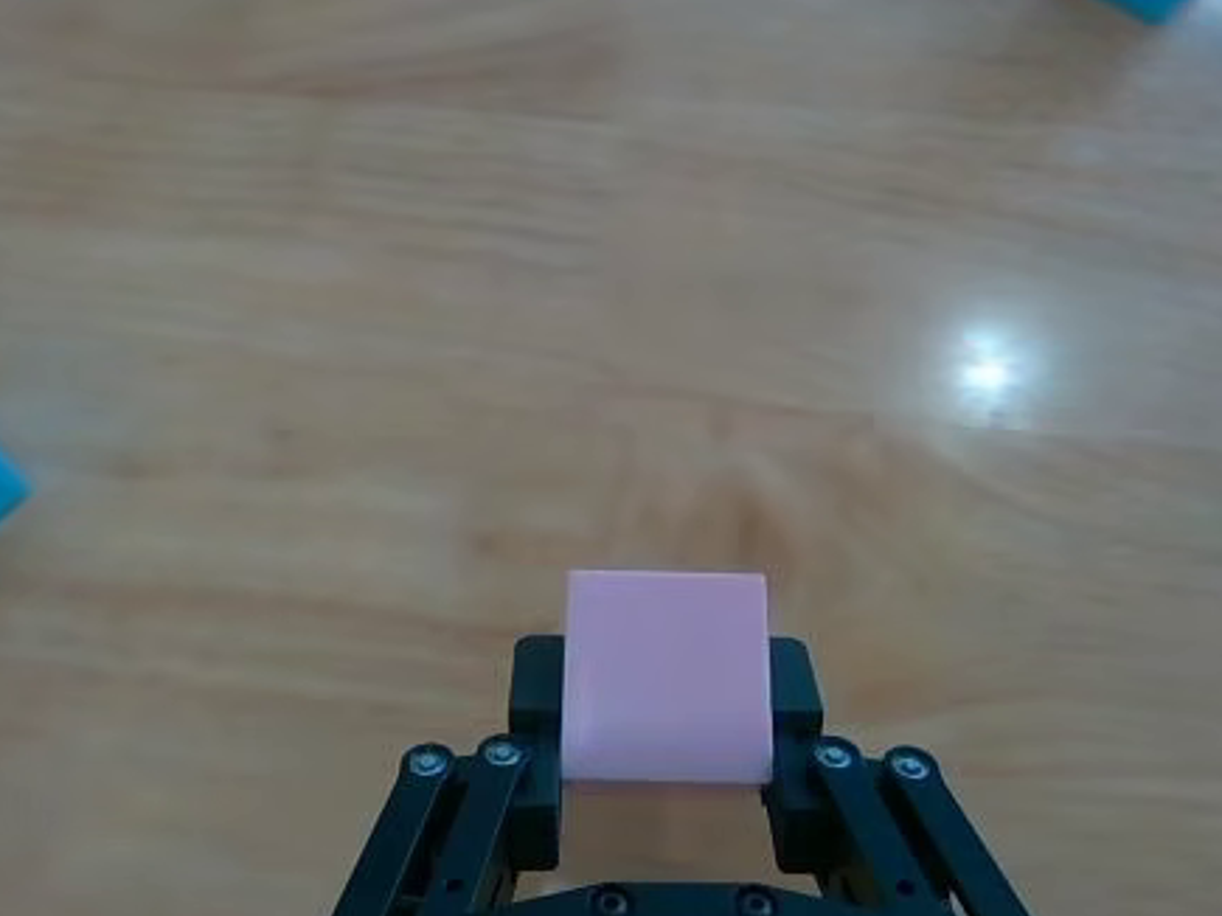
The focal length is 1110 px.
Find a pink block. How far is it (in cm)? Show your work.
Location: (669, 672)
Opposite edges: (667, 574), (667, 782)
Size in pixels = 782 - 574 = 208 px
Physical size ≈ 3.0 cm
Distance from the camera = focal length * physical size / size in pixels = 1110 * 3.0 / 208 = 16.0 cm
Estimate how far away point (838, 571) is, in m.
0.23
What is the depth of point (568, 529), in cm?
23.2
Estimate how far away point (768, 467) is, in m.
0.24
